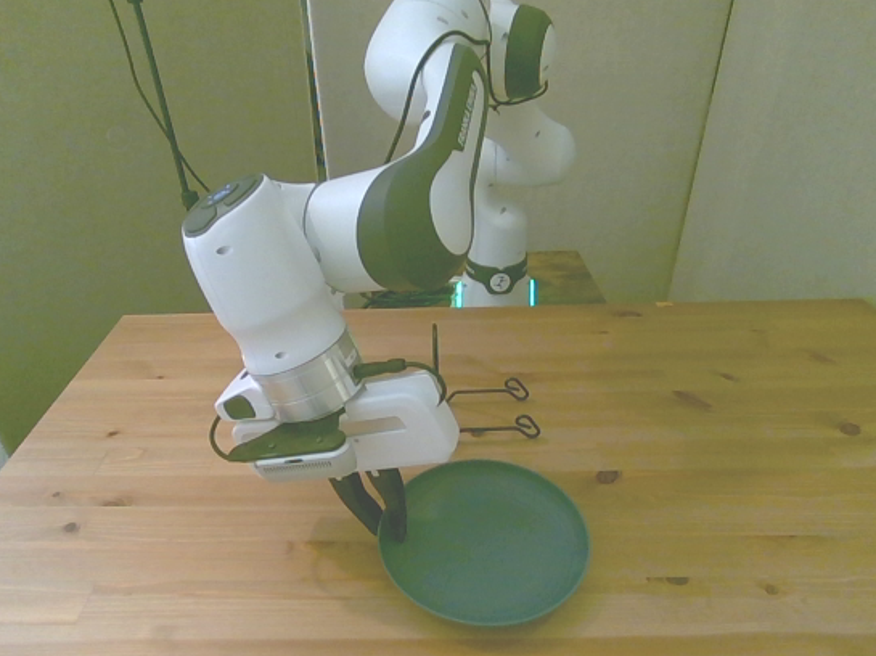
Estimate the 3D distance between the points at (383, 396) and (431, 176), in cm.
16.9
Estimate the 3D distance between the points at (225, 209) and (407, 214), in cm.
12.4
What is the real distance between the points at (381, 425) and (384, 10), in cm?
40.8
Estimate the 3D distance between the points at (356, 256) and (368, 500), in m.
0.245
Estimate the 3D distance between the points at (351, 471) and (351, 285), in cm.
17.7
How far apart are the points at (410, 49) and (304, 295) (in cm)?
26.9
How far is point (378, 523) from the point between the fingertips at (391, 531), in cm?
1.5
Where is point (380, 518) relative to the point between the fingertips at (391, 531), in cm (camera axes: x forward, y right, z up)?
0.5, -1.1, 1.1
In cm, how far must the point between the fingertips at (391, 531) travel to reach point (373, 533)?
1.9
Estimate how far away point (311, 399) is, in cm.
48.3
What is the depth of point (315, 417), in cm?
50.6
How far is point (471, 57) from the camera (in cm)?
55.3
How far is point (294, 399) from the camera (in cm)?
48.3
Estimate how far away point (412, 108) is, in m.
0.602
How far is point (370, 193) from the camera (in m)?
0.458
